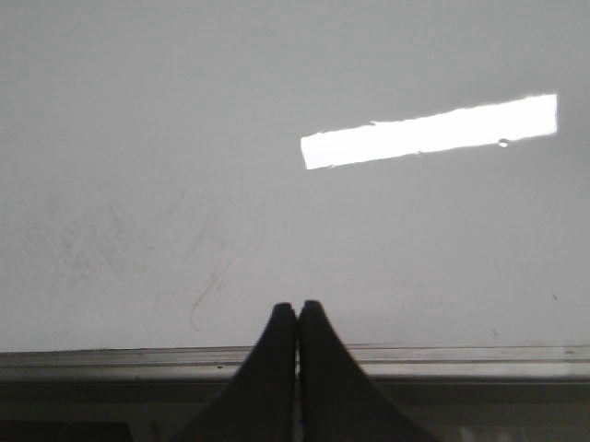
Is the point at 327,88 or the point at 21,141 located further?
the point at 21,141

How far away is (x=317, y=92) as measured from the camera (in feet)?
1.072

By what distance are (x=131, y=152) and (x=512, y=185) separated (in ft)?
0.892

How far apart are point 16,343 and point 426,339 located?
0.285m

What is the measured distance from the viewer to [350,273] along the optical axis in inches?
11.13

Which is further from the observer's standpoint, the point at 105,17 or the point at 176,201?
the point at 105,17

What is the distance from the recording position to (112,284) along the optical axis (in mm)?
322

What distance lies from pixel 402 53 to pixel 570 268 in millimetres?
175

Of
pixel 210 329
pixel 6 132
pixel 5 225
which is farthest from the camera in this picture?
pixel 6 132

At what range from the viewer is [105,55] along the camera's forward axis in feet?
1.274

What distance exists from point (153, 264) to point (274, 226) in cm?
9.1

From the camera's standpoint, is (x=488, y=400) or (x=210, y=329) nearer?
(x=488, y=400)

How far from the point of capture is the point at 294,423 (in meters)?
0.087

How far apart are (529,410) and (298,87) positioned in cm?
25.5

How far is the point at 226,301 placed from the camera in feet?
0.975

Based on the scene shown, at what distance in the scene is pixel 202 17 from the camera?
373 mm

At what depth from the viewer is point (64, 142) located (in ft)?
1.219

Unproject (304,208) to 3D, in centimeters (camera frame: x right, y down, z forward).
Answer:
(0.4, -0.2, 30.3)

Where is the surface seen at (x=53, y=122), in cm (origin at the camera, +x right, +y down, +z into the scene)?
(-20.5, -7.4, 38.1)

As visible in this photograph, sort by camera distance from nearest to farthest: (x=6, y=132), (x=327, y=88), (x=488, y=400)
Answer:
(x=488, y=400) < (x=327, y=88) < (x=6, y=132)

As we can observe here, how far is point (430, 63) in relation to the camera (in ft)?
1.018

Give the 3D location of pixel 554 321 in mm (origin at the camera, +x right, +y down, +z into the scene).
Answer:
(139, 60, 247)

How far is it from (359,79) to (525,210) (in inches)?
5.51
